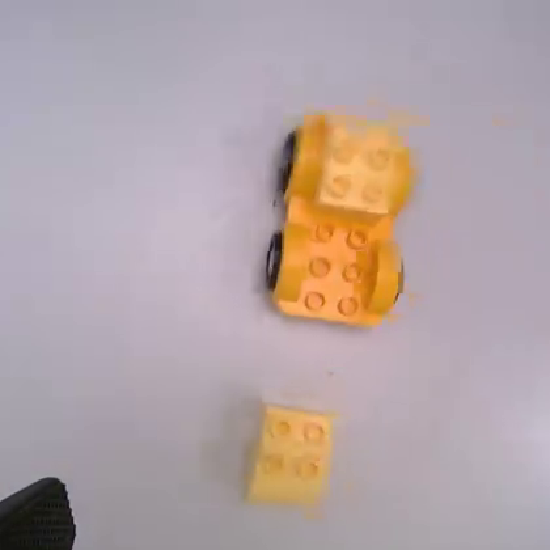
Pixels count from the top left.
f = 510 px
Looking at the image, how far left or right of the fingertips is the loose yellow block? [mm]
left 10
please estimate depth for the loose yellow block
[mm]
231
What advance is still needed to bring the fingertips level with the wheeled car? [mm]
157
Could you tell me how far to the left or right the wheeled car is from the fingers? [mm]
right 10
